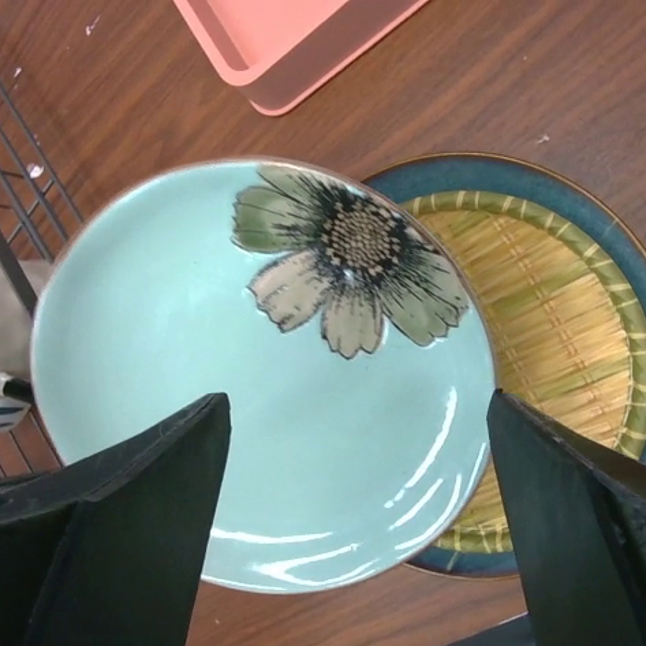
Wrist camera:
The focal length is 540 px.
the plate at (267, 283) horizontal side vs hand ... left
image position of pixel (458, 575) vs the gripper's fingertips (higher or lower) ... lower
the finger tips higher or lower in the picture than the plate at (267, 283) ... lower
